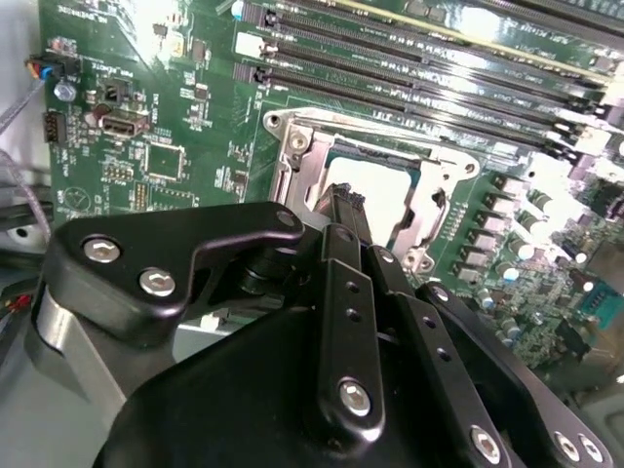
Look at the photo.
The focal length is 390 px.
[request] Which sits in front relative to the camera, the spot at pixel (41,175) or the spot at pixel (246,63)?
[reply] spot at pixel (246,63)
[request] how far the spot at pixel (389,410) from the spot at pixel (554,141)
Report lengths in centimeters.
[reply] 16
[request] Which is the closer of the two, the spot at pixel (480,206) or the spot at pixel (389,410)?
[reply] spot at pixel (389,410)
